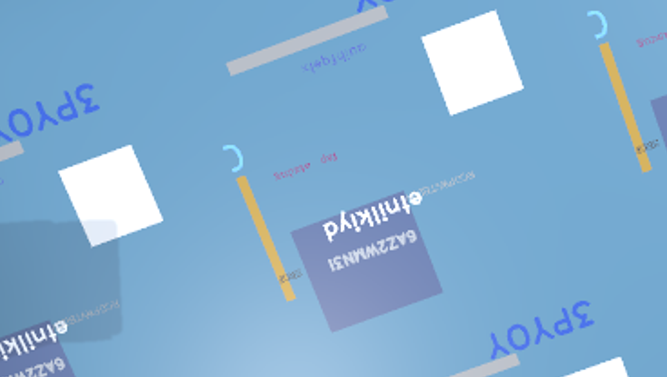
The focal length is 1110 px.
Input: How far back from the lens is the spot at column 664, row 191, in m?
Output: 0.222 metres
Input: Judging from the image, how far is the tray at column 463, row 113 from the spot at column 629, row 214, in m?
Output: 0.040 metres
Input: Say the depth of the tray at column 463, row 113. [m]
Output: 0.221 metres
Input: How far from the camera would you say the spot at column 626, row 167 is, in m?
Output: 0.221 metres
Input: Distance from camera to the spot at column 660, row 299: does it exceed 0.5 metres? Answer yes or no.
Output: no
